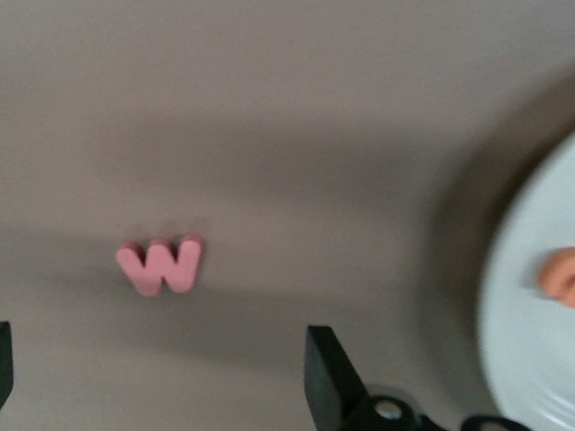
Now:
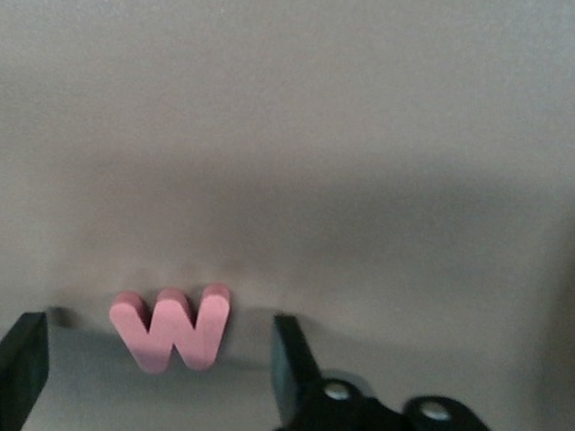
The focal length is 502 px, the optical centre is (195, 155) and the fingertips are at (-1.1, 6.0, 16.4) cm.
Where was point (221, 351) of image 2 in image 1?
[197, 278]
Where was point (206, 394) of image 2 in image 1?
[186, 307]
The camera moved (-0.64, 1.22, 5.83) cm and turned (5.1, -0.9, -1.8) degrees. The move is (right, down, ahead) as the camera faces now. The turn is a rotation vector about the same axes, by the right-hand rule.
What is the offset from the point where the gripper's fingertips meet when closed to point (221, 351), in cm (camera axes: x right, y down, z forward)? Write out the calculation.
Match in image 1: (197, 278)
Lens distortion: small
Corrected for the turn = (197, 278) rotated by (-5.1, 0.9, 1.8) degrees = (200, 327)
Disparity in y = 327 - 351 = -24 px
Pixels from centre = 327 - 155 = 172 px
Depth = (focal length * move down - pixels from centre * move ahead) / disparity = (502 * 1.22 - 172 * 5.83) / (-24) = (612.44 - 1002.76) / (-24) = -390.32 / (-24) = 16.3 cm
Right of the camera = (x - centre x) * depth / focal length = (221 - 195) * 16.3 / 502 = 0.8 cm
Down from the camera = (y - centre y) * depth / focal length = (351 - 155) * 16.3 / 502 = 6.4 cm
From the fingertips = (right, down, depth) - fingertips = (0.8, 6.4, 16.3) - (-1.1, 6.0, 16.4) = (1.9, 0.4, -0.1) cm
Is that point where the fingertips would close? yes
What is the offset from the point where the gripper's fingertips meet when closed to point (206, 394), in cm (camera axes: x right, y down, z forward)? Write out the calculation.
Match in image 1: (186, 307)
Lens distortion: small
Corrected for the turn = (186, 307) rotated by (-5.1, 0.9, 1.8) degrees = (188, 357)
Disparity in y = 357 - 394 = -37 px
Pixels from centre = 357 - 155 = 202 px
Depth = (focal length * move down - pixels from centre * move ahead) / disparity = (502 * 1.22 - 202 * 5.83) / (-37) = (612.44 - 1177.66) / (-37) = -565.22 / (-37) = 15.3 cm
Right of the camera = (x - centre x) * depth / focal length = (206 - 195) * 15.3 / 502 = 0.3 cm
Down from the camera = (y - centre y) * depth / focal length = (394 - 155) * 15.3 / 502 = 7.3 cm
From the fingertips = (right, down, depth) - fingertips = (0.3, 7.3, 15.3) - (-1.1, 6.0, 16.4) = (1.4, 1.3, -1.1) cm
Is that point where the fingertips would close? maybe
